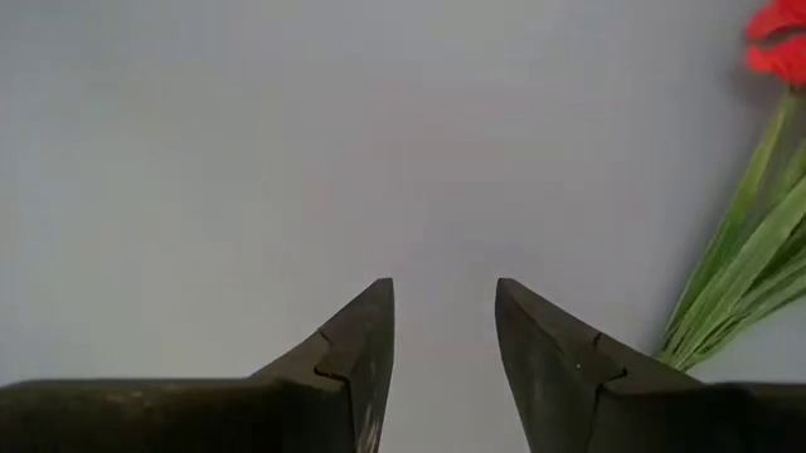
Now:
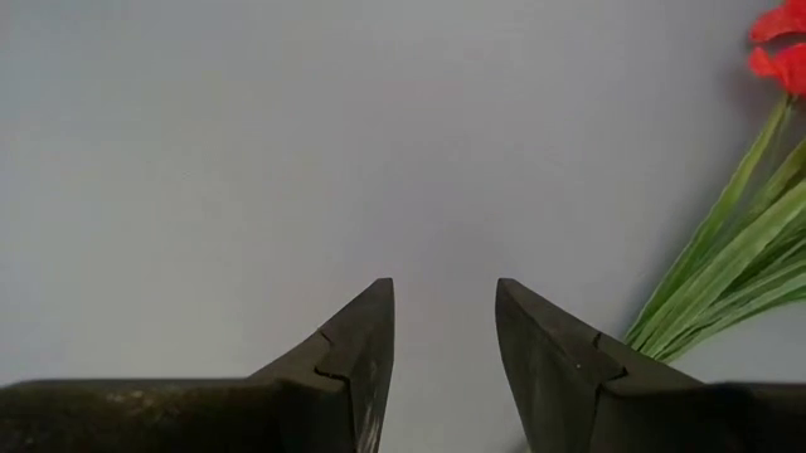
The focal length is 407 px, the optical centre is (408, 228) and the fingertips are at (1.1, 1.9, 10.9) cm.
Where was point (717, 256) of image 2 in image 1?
[743, 246]
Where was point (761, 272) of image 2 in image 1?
[792, 258]
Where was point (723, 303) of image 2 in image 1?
[757, 292]
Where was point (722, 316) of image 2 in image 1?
[758, 305]
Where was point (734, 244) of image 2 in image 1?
[758, 234]
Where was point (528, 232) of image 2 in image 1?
[544, 237]
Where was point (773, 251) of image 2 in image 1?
[800, 237]
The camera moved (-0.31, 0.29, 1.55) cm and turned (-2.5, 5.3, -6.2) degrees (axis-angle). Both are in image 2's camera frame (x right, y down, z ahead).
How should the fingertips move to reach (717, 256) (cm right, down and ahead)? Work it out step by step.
In image 1: (743, 246)
Lens distortion: small
With the camera's turn undone = (743, 246) rotated by (2.5, -5.3, 6.2) degrees = (681, 259)
Disparity in x = 681 − 717 = -36 px
Pixels from centre = 681 − 408 = 273 px
Depth = (focal length × move right − pixels from centre × move ahead) ÷ disparity = (407 × (-0.31) − 273 × 1.55) ÷ (-36) = (-126.17 − 423.15) ÷ (-36) = -549.32 ÷ (-36) = 15.3 cm
Right of the camera ≈ 11.8 cm
Down from the camera ≈ 1.1 cm
Offset = (right, down, depth) − fingertips = (11.8, 1.1, 15.3) − (1.1, 1.9, 10.9) = (10.7, -0.8, 4.4) cm
Between the fingers? no
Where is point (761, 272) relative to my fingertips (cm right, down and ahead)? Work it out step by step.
In image 1: (792, 258)
Lens distortion: small
With the camera's turn undone = (792, 258) rotated by (2.5, -5.3, 6.2) degrees = (721, 275)
Disparity in x = 721 − 761 = -40 px
Pixels from centre = 721 − 408 = 313 px
Depth = (focal length × move right − pixels from centre × move ahead) ÷ disparity = (407 × (-0.31) − 313 × 1.55) ÷ (-40) = (-126.17 − 485.15) ÷ (-40) = -611.32 ÷ (-40) = 15.3 cm
Right of the camera = (x − centre x) × depth ÷ focal length = (761 − 408) × 15.3 ÷ 407 = 13.3 cm
Down from the camera = (y − centre y) × depth ÷ focal length = (272 − 228) × 15.3 ÷ 407 = 1.7 cm
Offset = (right, down, depth) − fingertips = (13.3, 1.7, 15.3) − (1.1, 1.9, 10.9) = (12.2, -0.2, 4.4) cm
Between the fingers? no
